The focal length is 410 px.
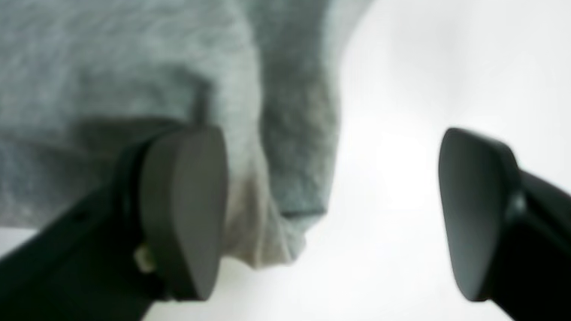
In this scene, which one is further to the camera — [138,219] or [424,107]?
[424,107]

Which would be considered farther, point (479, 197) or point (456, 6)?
point (456, 6)

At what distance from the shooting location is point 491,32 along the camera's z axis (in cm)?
21.5

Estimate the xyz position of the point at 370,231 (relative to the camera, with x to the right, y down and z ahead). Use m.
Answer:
(0.047, 0.038, 0.218)

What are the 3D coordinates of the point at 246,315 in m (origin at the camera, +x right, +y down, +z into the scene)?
(-0.019, 0.079, 0.211)

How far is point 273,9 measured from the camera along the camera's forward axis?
176mm

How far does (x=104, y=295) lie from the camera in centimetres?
7.7

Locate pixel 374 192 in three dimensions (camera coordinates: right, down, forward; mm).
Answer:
(48, 17, 215)

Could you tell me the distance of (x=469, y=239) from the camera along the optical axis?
84 millimetres

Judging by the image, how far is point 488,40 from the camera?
21.6 cm

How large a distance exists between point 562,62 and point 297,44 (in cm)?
16.5

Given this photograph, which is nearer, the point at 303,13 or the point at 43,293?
the point at 43,293

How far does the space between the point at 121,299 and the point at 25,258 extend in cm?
1.9

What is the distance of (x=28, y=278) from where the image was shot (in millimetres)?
63

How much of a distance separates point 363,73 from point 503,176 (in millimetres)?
139

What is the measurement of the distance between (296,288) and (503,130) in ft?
0.482

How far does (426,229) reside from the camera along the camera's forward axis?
22.5 centimetres

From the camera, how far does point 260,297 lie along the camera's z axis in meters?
0.211

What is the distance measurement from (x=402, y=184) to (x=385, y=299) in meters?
0.066

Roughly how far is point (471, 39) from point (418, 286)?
0.460ft

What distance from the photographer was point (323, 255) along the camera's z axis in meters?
0.214
